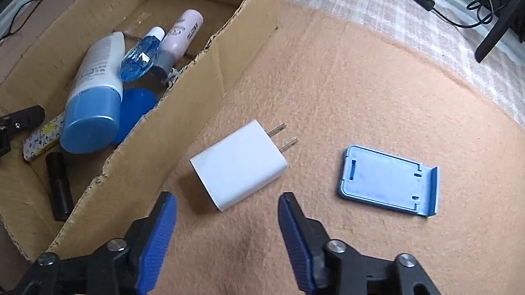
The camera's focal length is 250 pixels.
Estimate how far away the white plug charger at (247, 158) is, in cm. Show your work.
Real span ~ 3.6 cm
Endpoints: (232, 133), (264, 185)
Apparent span = sqrt((264 - 232)**2 + (185 - 133)**2) = 61 px
Distance from the camera = focal length * real span / apparent span = 250 * 3.6 / 61 = 14.8 cm
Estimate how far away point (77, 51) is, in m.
0.209
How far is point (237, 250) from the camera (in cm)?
13.8
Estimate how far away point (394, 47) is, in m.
0.188
